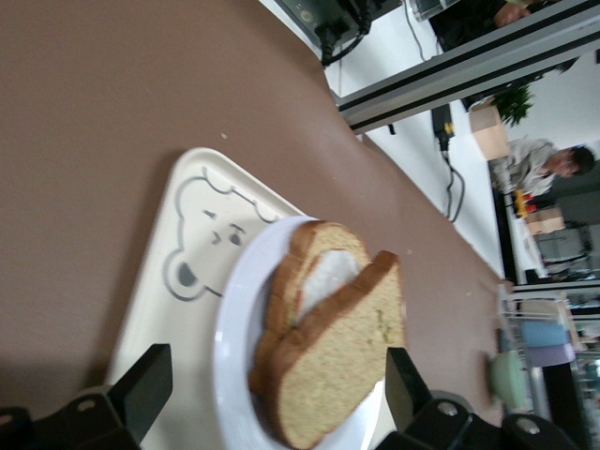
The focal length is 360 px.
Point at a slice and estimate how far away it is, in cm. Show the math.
Pixel: (325, 366)
Endpoints: (271, 422), (400, 293)
Size in pixels = sqrt((400 - 271)^2 + (422 - 293)^2) = 182 px
True size: about 14.4 cm
Distance from the camera = focal length * true size / size in pixels = 360 * 14.4 / 182 = 28.5 cm
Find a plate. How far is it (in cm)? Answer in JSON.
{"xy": [238, 330], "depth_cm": 23.6}
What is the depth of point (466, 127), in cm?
135.3
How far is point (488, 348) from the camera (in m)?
0.93
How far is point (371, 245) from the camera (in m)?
0.49
